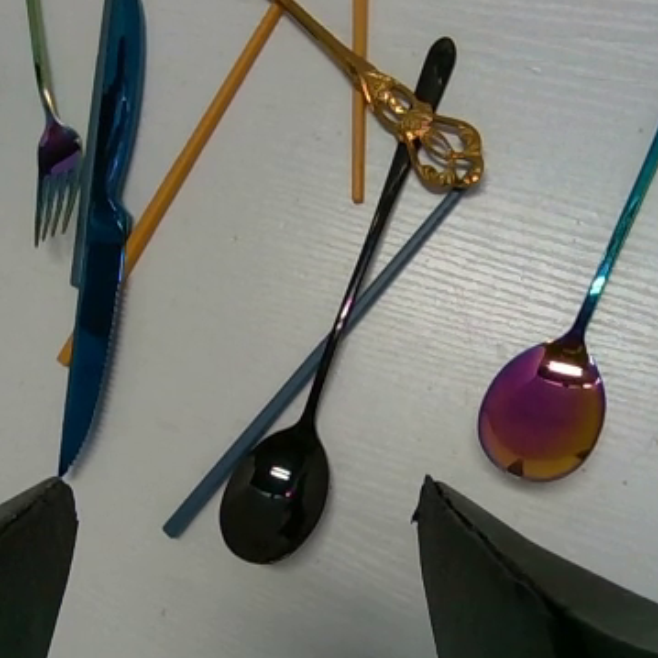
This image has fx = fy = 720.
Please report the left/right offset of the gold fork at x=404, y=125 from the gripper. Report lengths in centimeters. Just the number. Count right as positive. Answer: 5.4
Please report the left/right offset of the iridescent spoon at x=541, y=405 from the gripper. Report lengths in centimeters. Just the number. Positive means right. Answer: 9.4
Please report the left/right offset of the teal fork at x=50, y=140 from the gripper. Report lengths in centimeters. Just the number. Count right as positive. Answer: -9.7
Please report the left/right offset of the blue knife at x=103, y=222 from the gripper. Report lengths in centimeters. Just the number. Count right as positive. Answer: -6.9
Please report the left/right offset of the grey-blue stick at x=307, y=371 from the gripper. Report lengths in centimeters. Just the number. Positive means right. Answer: 1.8
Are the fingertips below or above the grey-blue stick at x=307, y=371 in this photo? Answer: below
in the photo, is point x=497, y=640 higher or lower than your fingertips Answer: lower
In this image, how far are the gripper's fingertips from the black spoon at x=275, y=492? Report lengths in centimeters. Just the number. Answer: 11.7
